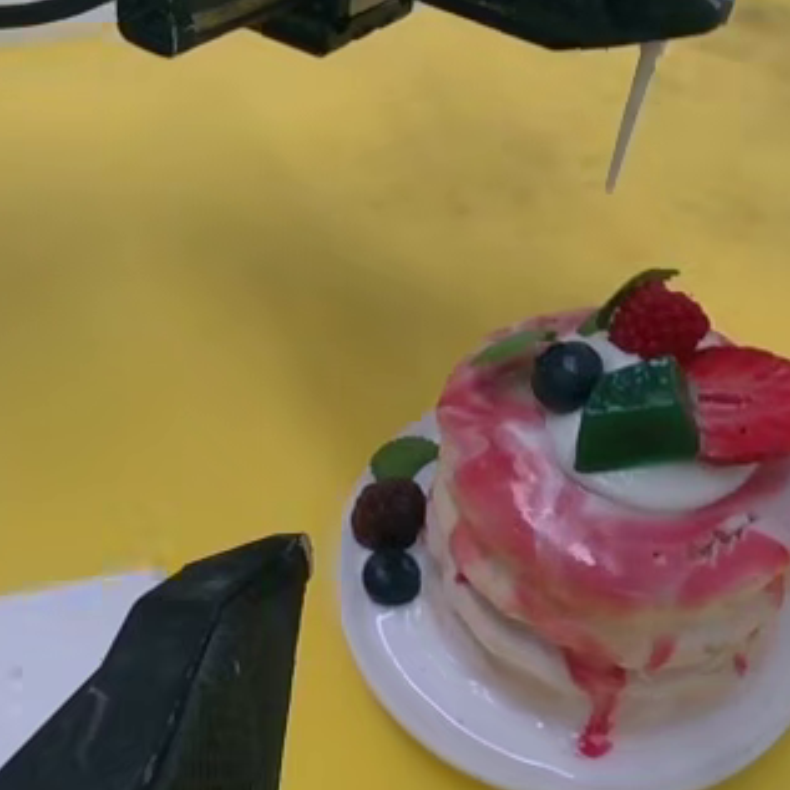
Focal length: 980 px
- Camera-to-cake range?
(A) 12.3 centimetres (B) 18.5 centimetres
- B
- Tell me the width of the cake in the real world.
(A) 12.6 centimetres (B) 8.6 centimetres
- B
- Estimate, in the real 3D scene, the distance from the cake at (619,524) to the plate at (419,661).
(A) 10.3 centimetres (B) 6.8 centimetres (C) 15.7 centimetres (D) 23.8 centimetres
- B
